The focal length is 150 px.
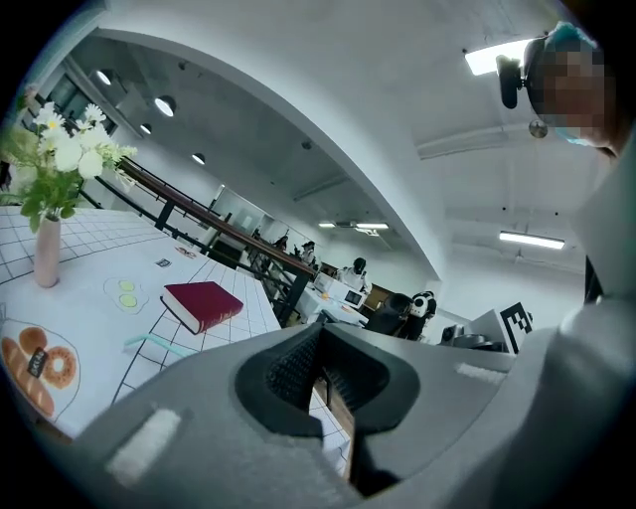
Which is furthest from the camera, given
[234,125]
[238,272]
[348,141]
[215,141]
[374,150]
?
[215,141]

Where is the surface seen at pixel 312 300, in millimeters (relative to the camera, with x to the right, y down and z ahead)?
(-71, 475, 1424)

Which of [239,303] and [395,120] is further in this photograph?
[395,120]

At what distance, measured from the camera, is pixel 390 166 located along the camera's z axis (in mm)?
1707

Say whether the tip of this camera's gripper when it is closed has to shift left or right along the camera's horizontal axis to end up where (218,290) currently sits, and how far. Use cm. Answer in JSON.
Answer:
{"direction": "left", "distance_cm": 35.9}

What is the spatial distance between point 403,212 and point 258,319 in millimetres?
2140

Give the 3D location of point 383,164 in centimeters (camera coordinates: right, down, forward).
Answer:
(78.3, -108.7, 163.2)

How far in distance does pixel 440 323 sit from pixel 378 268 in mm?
2446

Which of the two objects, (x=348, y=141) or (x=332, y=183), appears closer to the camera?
(x=348, y=141)

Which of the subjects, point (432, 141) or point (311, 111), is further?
point (432, 141)

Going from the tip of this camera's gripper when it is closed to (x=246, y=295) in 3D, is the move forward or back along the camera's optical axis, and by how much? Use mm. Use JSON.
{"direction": "forward", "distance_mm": 550}

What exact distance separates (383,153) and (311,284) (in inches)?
78.57

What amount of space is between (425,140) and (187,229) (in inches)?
257.77

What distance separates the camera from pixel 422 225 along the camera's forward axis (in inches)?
89.30

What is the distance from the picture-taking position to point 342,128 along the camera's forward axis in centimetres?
128.4

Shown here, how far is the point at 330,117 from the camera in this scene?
1200 mm

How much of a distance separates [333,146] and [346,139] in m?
0.183

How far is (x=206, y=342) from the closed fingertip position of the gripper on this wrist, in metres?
0.357

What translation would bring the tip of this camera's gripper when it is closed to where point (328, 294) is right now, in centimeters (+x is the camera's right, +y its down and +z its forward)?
(9.6, 46.3, 166.3)

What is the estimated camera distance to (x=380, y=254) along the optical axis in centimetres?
492.7

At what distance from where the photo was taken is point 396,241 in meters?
4.518

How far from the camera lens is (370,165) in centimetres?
150.9

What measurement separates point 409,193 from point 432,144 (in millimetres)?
882

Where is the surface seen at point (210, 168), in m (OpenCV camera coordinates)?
(-3.692, -2.821, 4.025)

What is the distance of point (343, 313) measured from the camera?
1.456 m

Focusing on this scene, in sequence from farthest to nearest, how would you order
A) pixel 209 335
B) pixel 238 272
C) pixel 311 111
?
1. pixel 311 111
2. pixel 238 272
3. pixel 209 335

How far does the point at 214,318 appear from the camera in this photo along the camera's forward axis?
32.4 cm
